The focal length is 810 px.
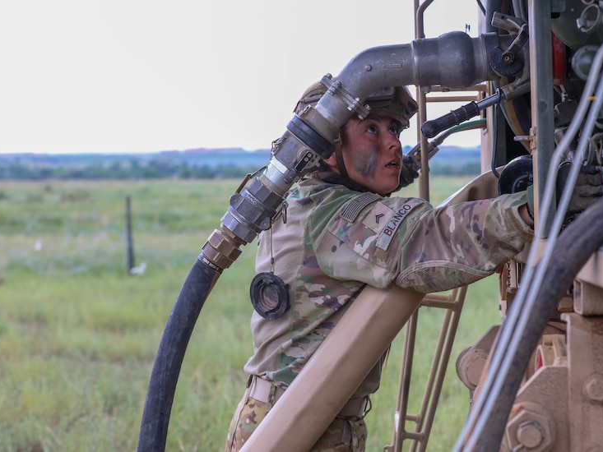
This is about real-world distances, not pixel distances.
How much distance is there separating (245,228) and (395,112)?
676 mm

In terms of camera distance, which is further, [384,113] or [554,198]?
[384,113]

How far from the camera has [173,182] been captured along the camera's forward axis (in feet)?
154

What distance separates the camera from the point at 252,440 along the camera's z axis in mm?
2301

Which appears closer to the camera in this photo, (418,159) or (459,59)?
(459,59)

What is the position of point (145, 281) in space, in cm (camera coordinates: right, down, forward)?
(-250, 89, 1304)

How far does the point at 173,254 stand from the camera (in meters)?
17.2

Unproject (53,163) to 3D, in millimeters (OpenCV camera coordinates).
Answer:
(-16263, -4080, 53628)

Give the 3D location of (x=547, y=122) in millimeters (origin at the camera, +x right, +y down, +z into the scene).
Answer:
(528, -222, 1735)

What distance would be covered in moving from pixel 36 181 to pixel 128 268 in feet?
107

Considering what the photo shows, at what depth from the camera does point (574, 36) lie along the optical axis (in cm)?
184

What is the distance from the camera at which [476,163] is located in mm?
40154

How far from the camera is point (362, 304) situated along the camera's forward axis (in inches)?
91.8

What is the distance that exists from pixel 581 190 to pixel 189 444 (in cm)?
427

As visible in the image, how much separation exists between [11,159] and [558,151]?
166ft

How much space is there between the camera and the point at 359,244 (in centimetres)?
236

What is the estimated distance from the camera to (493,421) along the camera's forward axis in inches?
54.4

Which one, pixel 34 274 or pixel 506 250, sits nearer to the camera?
pixel 506 250

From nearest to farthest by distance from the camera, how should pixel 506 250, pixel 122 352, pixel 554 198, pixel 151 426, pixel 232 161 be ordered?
pixel 554 198, pixel 506 250, pixel 151 426, pixel 122 352, pixel 232 161

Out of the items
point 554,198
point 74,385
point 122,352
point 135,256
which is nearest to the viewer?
point 554,198

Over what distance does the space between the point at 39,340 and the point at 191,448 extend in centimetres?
411

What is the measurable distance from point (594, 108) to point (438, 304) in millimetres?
2129

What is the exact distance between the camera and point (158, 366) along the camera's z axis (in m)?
2.43
